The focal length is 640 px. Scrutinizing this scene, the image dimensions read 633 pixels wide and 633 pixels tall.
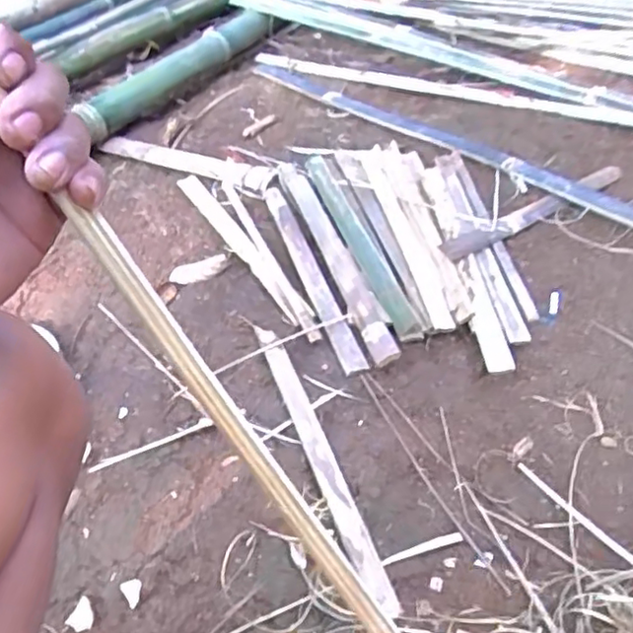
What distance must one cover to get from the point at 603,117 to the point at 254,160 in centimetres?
61.0

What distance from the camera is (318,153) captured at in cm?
108.7

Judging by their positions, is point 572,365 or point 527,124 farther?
point 527,124

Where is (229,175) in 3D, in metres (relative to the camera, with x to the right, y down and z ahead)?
(-0.146, -0.235, 1.075)

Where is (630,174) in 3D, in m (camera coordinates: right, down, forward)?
(0.502, -0.228, 1.028)

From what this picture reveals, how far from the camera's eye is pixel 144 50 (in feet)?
4.784

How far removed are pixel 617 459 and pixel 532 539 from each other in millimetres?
147

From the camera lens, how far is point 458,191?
96.0cm

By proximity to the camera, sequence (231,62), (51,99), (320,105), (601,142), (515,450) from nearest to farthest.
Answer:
(51,99)
(515,450)
(601,142)
(320,105)
(231,62)

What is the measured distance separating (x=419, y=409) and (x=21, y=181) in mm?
553

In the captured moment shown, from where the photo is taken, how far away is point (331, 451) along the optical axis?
68.1 cm

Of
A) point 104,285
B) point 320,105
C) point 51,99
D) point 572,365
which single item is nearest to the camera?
point 51,99

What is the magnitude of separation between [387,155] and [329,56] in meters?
0.466

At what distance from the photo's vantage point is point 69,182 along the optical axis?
25.1cm

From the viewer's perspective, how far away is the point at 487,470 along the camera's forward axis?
67.7 cm

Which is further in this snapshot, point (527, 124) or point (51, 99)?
point (527, 124)

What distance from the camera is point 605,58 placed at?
4.045 feet

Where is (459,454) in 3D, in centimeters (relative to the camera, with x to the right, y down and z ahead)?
(15.5, 14.8, 69.4)

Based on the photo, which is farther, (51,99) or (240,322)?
(240,322)

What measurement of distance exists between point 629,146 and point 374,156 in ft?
1.398

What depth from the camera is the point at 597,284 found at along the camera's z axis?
83.9 cm

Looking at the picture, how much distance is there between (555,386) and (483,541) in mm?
229

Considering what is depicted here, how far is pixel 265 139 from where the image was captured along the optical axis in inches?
47.44
